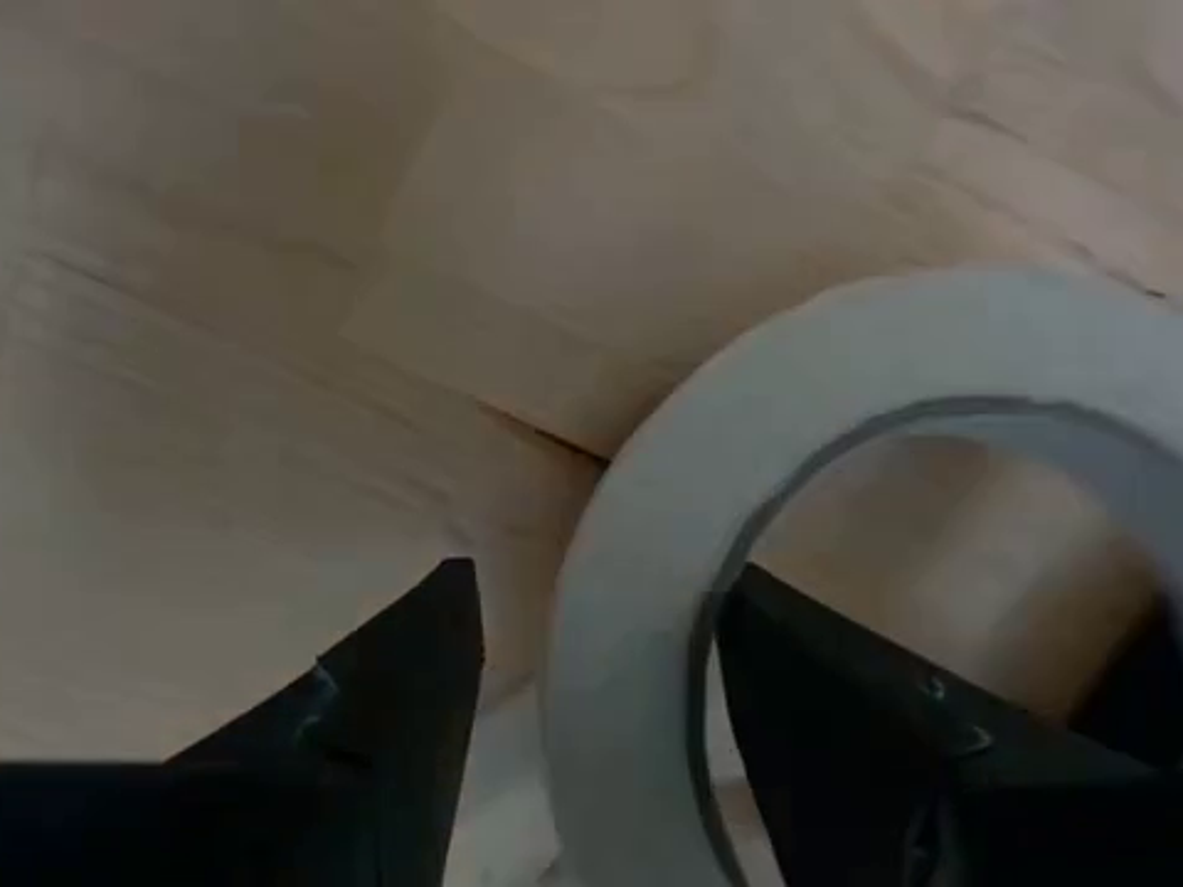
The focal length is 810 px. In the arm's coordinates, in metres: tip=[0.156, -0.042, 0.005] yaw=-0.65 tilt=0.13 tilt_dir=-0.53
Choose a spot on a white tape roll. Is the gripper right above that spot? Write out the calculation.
White tape roll: at (1033, 360)
Going straight down, the gripper lands at: (602, 585)
Offset right in the image: about 0.052 m
Offset up in the image: about 0.031 m
Image right, in the arm's axes = (cos(yaw), sin(yaw)) = (cos(-0.65), sin(-0.65)) = (0.796, -0.605)
Image up, in the arm's axes = (-sin(yaw), cos(yaw)) = (0.605, 0.796)
Move = offset right * image right + offset up * image up = 0.052 * (0.796, -0.605) + 0.031 * (0.605, 0.796) = (0.060, -0.007) m
Goal = tip + move = (0.156, -0.042) + (0.060, -0.007) = (0.216, -0.049) m
Length of the move = sqrt(0.060^2 + (-0.007)^2) = 0.060 m
Lined up (within 0.02 m)? 0.060 >= 0.02, so no
